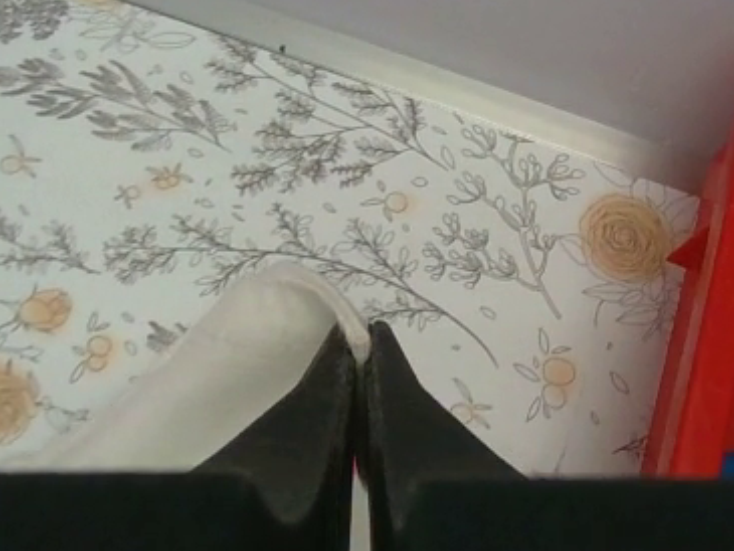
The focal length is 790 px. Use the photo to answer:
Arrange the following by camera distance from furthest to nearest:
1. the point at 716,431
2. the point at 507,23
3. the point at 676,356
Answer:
the point at 507,23
the point at 676,356
the point at 716,431

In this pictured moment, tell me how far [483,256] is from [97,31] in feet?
0.64

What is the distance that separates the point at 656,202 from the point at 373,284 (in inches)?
5.01

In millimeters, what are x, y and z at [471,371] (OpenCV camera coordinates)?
(40, 37, 307)

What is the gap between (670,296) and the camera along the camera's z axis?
0.32 m

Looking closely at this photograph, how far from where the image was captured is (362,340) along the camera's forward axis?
5.19 inches

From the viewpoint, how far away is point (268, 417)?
0.319ft

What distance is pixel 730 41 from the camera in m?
0.29

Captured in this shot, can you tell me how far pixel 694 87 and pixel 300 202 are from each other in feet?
0.56

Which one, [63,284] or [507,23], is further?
[507,23]

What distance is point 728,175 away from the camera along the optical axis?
10.19 inches

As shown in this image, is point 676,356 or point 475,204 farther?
point 475,204

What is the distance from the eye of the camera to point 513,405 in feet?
1.00

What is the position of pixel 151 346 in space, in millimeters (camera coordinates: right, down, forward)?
(-82, 27, 303)

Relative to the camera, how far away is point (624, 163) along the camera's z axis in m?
0.34

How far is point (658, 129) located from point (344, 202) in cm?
14.3

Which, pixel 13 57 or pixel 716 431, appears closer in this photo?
pixel 716 431

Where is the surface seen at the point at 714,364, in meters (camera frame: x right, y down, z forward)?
(0.103, 0.026, 0.234)

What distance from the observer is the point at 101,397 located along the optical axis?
0.970ft

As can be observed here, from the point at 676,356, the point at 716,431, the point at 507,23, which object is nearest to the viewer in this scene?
the point at 716,431

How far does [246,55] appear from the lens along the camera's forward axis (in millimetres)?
345

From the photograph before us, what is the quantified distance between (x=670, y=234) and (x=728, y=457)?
0.09 m

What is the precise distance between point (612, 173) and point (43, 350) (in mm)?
242
